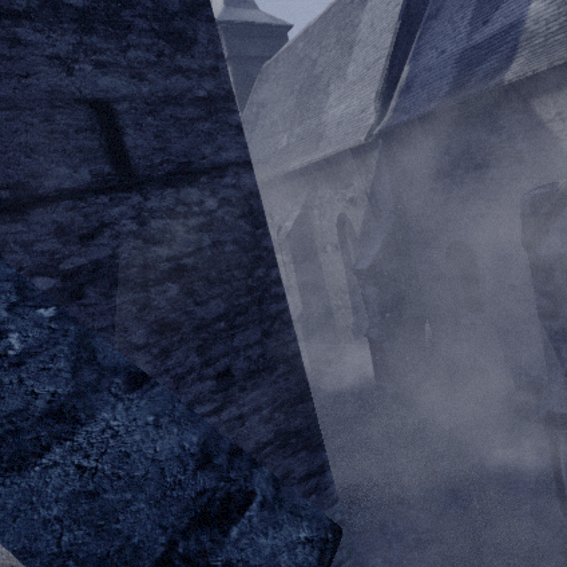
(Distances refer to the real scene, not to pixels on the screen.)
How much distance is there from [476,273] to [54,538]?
34.1ft

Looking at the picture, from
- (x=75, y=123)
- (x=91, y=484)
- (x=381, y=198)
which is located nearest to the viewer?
(x=91, y=484)

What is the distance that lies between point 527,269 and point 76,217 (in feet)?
27.5

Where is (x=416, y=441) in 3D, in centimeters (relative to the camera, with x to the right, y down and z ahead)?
(294, 345, 908)

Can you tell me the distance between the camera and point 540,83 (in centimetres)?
728

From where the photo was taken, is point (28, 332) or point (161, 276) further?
point (161, 276)

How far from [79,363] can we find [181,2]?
4.37m

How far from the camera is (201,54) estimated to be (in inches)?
186

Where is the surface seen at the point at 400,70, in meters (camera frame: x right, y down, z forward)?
(3.19, -5.73, 11.09)

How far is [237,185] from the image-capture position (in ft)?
16.3

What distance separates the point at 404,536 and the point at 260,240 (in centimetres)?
589

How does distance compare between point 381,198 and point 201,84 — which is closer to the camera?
point 201,84

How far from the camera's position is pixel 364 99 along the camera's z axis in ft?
38.5

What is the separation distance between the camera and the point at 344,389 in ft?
42.8

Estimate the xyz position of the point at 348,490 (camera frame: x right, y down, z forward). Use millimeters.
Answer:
(1336, 4092, 8450)

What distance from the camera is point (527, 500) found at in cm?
716

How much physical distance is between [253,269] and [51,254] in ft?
6.51

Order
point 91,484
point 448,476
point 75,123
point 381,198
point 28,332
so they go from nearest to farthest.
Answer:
point 91,484 → point 28,332 → point 75,123 → point 448,476 → point 381,198

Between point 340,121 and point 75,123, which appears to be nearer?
point 75,123

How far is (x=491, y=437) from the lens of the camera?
9.08m

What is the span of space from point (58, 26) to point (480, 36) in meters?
8.43

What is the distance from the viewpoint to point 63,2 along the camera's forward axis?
415 centimetres

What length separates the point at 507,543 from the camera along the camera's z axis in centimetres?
612
